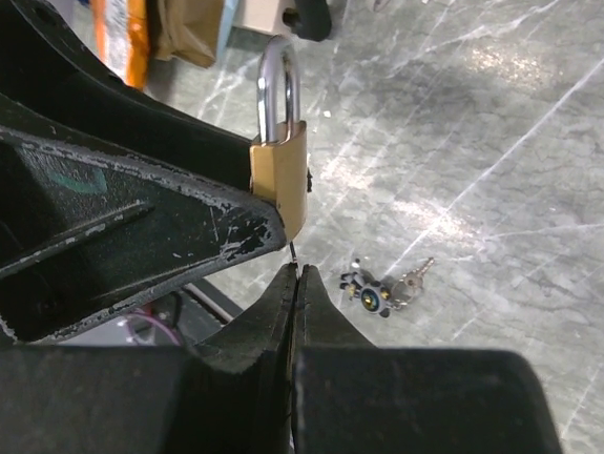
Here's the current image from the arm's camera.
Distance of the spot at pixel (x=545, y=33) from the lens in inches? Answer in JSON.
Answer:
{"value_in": 10}
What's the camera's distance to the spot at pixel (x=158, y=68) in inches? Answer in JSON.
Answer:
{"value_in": 21}
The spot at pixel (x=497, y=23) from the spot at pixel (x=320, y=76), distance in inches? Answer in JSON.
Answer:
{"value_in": 6}
